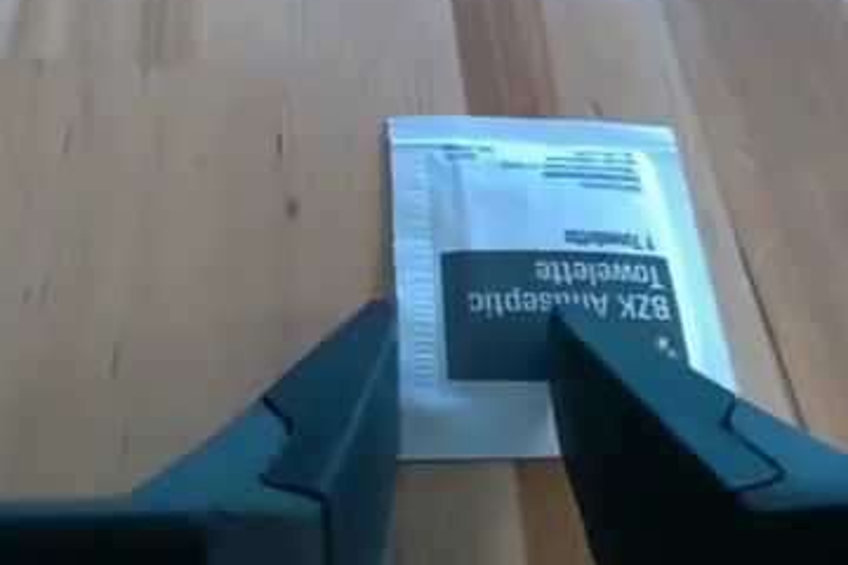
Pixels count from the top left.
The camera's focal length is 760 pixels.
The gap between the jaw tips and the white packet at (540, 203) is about 0.025 m.
